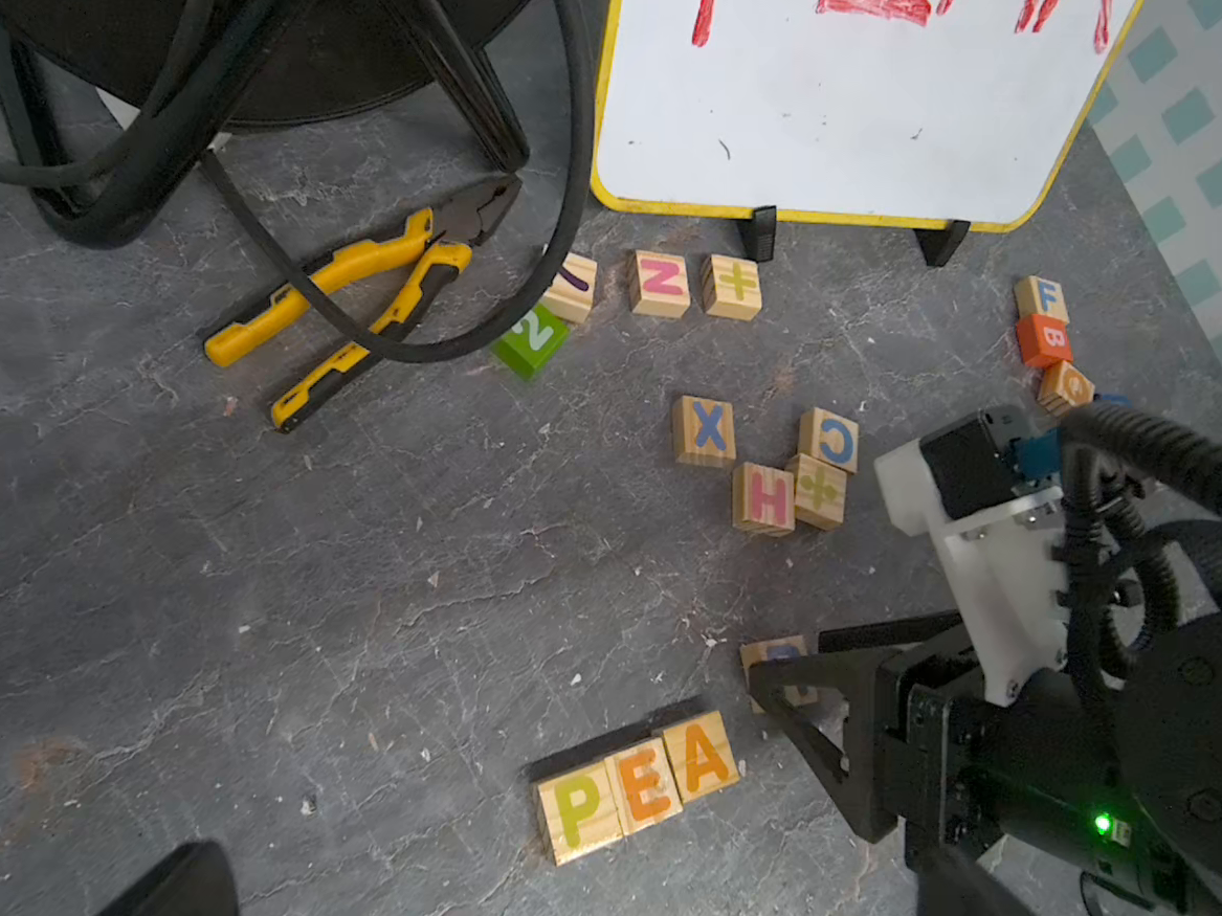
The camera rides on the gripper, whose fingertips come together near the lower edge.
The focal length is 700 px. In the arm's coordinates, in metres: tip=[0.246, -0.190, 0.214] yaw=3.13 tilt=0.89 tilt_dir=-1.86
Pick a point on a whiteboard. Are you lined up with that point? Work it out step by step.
Whiteboard: pixel (841, 113)
Spot straight below the gripper: (401, 819)
Error right in the picture ≈ 0.201 m
Error up in the picture ≈ 0.335 m
Picture right, in the arm's axes = (cos(yaw), sin(yaw)) = (cos(3.13), sin(3.13)) = (-1.000, 0.012)
Picture up, in the arm's axes = (-sin(yaw), cos(yaw)) = (-0.012, -1.000)
Move = error right × picture right + error up × picture up = 0.201 × (-1.000, 0.012) + 0.335 × (-0.012, -1.000) = (-0.205, -0.333) m
Goal = tip + move = (0.246, -0.190) + (-0.205, -0.333) = (0.041, -0.523) m
Distance to move = √((-0.205)² + (-0.333)²) = 0.391 m
Lined up (within 0.02 m)? 0.391 ≥ 0.02, so no
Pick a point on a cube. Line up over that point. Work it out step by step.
Cube: pixel (540, 340)
Spot straight below the gripper: (401, 819)
Error right in the picture ≈ 0.048 m
Error up in the picture ≈ 0.202 m
Picture right, in the arm's axes = (cos(yaw), sin(yaw)) = (cos(3.13), sin(3.13)) = (-1.000, 0.012)
Picture up, in the arm's axes = (-sin(yaw), cos(yaw)) = (-0.012, -1.000)
Move = error right × picture right + error up × picture up = 0.048 × (-1.000, 0.012) + 0.202 × (-0.012, -1.000) = (-0.050, -0.201) m
Goal = tip + move = (0.246, -0.190) + (-0.050, -0.201) = (0.196, -0.391) m
Distance to move = √((-0.050)² + (-0.201)²) = 0.207 m
Lined up before the move (within 0.02 m)? 0.207 ≥ 0.02, so no
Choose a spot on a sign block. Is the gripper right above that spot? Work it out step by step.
Sign block: pixel (826, 441)
Spot straight below the gripper: (401, 819)
Error right in the picture ≈ 0.212 m
Error up in the picture ≈ 0.176 m
Picture right, in the arm's axes = (cos(yaw), sin(yaw)) = (cos(3.13), sin(3.13)) = (-1.000, 0.012)
Picture up, in the arm's axes = (-sin(yaw), cos(yaw)) = (-0.012, -1.000)
Move = error right × picture right + error up × picture up = 0.212 × (-1.000, 0.012) + 0.176 × (-0.012, -1.000) = (-0.214, -0.173) m
Goal = tip + move = (0.246, -0.190) + (-0.214, -0.173) = (0.032, -0.363) m
Distance to move = √((-0.214)² + (-0.173)²) = 0.275 m
Lined up (within 0.02 m)? 0.275 ≥ 0.02, so no
